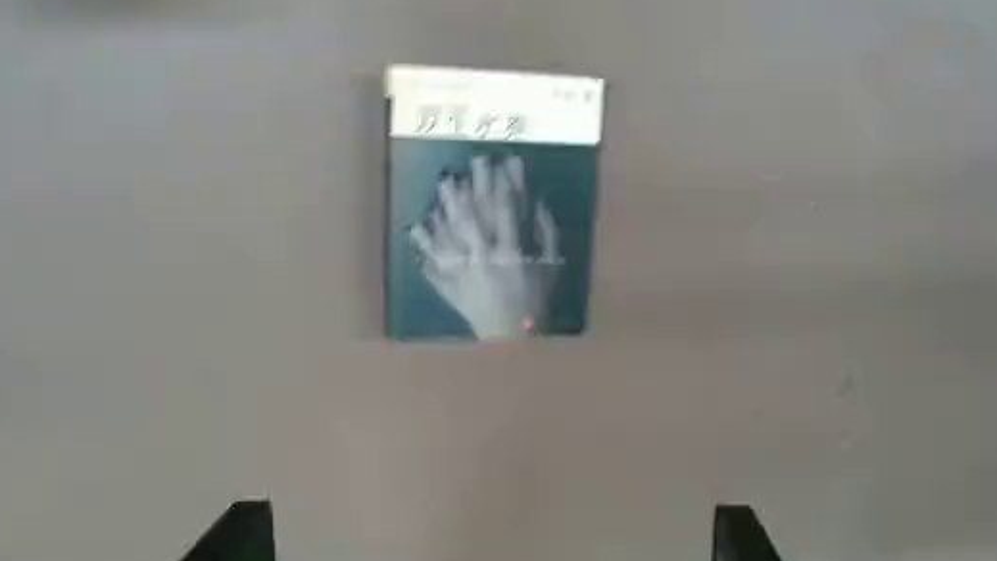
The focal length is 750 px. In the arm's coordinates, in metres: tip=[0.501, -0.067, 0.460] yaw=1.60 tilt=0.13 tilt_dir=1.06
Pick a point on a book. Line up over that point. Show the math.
Book: pixel (492, 206)
Where the gripper would land: (471, 230)
Offset right in the picture ≈ 0.018 m
Offset up in the picture ≈ 0.018 m
Picture right, in the arm's axes = (cos(yaw), sin(yaw)) = (cos(1.60), sin(1.60)) = (-0.029, 1.000)
Picture up, in the arm's axes = (-sin(yaw), cos(yaw)) = (-1.000, -0.029)
Move = offset right × picture right + offset up × picture up = 0.018 × (-0.029, 1.000) + 0.018 × (-1.000, -0.029) = (-0.019, 0.017) m
New position = tip + move = (0.501, -0.067) + (-0.019, 0.017) = (0.482, -0.050) m
Distance to move = √((-0.019)² + 0.017²) = 0.025 m
Lined up before moving (within 0.02 m)? 0.025 ≥ 0.02, so no
